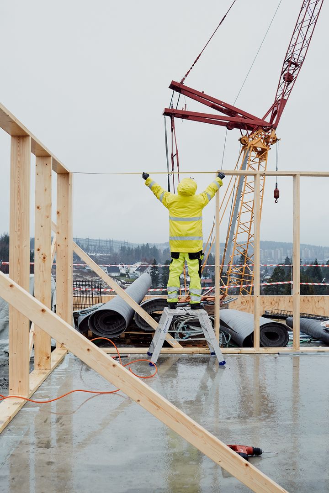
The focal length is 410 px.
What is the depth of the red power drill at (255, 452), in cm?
292.8
